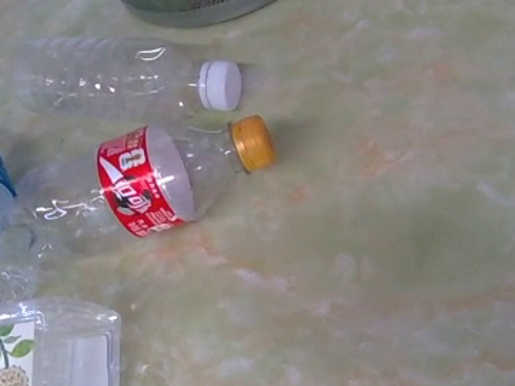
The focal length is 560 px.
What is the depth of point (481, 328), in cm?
27.7
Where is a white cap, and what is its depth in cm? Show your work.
Position in the image: (221, 77)
Edge pixels: (220, 60), (220, 110)
Size in the image = 110 - 60 = 50 px
Real size: about 3.1 cm
Distance from the camera = focal length * real size / size in the image = 560 * 3.1 / 50 = 34.7 cm
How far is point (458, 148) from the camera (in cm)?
32.0
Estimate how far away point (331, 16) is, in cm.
38.9
